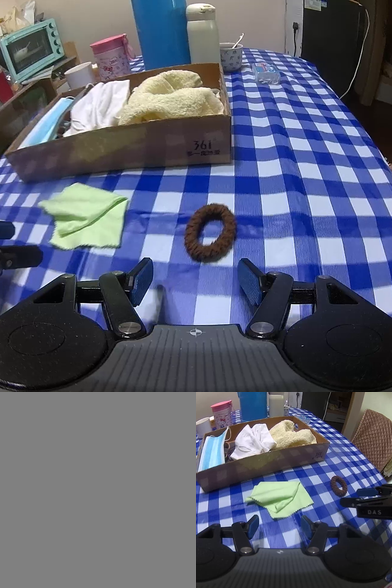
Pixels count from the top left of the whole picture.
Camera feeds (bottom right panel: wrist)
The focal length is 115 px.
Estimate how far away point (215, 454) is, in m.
0.270
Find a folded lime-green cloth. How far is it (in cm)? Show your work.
Position in the image: (281, 497)
Edge pixels: (245, 501), (311, 498)
Apparent span = sqrt((311 - 245)^2 + (501 - 498)^2) = 66 px
Physical span: about 13.5 cm
Distance from the camera = focal length * physical span / apparent span = 115 * 13.5 / 66 = 23.5 cm
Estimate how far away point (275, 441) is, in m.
0.265
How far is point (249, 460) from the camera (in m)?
0.218
